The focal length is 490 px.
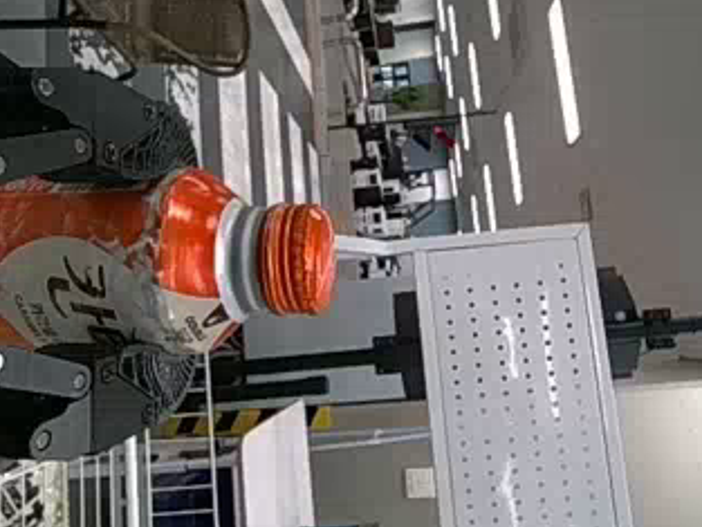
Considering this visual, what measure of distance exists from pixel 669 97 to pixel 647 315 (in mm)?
1871

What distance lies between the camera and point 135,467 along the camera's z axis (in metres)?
0.563

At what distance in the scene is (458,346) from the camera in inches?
20.67

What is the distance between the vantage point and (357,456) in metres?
2.135

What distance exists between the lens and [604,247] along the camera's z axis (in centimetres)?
346.1

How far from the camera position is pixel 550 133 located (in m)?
4.457

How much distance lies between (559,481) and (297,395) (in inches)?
50.79

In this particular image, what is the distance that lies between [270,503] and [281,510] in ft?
0.332

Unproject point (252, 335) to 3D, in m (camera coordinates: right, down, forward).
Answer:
(-0.447, 0.327, 2.228)

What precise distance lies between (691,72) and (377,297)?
6.410ft

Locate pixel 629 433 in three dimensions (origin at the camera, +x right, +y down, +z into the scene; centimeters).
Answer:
(114.8, 70.4, 195.5)

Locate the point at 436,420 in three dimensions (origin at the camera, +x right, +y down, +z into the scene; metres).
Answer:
(0.092, 0.169, 0.521)

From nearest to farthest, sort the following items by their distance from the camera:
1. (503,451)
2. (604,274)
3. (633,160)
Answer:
1. (503,451)
2. (604,274)
3. (633,160)

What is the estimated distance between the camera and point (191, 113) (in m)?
2.856

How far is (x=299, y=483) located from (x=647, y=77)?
289.6 cm

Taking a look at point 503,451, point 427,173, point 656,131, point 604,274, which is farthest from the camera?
point 427,173

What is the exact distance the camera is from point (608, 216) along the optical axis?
11.093ft

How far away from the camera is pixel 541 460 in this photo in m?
0.505

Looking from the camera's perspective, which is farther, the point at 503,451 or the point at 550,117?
the point at 550,117

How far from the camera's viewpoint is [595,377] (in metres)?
0.506

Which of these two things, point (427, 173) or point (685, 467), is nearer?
point (685, 467)

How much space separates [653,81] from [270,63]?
3.216 metres

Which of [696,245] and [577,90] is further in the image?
[577,90]
